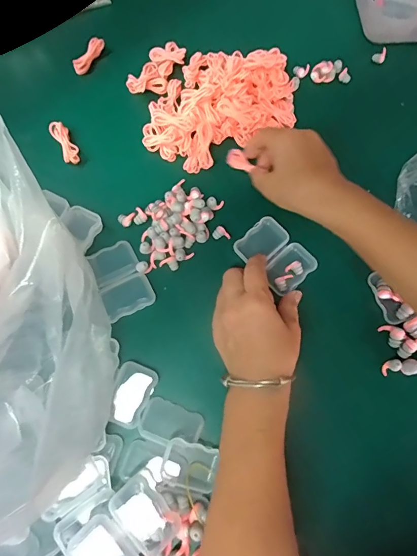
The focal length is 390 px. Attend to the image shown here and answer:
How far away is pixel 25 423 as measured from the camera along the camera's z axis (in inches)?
12.28

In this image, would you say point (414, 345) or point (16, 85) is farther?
point (16, 85)

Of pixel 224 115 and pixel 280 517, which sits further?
pixel 224 115

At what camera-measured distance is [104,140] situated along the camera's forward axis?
17.60 inches

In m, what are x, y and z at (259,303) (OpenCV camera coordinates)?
(0.044, 0.022, 0.337)

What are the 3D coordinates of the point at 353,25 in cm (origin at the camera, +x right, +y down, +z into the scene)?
(18.9, -32.9, 50.9)

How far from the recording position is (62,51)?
1.589 feet

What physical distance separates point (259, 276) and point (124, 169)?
0.200m

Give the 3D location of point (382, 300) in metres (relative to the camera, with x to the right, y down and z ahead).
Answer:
(0.177, 0.022, 0.398)

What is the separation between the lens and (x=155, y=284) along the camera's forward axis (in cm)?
39.8

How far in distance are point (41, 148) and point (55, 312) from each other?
0.721 ft

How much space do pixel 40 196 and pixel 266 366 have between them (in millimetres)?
231

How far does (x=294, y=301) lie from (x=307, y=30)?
36.6 cm

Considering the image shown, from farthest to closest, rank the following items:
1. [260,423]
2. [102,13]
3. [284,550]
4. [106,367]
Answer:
[102,13], [106,367], [260,423], [284,550]

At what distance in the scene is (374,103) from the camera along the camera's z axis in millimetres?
496

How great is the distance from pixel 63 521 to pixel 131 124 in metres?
0.402

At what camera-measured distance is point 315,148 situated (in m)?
0.357

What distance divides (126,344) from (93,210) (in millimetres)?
145

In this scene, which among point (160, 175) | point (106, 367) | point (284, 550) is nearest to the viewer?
point (284, 550)

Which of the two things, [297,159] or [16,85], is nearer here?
[297,159]

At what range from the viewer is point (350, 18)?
515mm

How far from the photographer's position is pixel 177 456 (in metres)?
0.352

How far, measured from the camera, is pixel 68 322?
0.317m
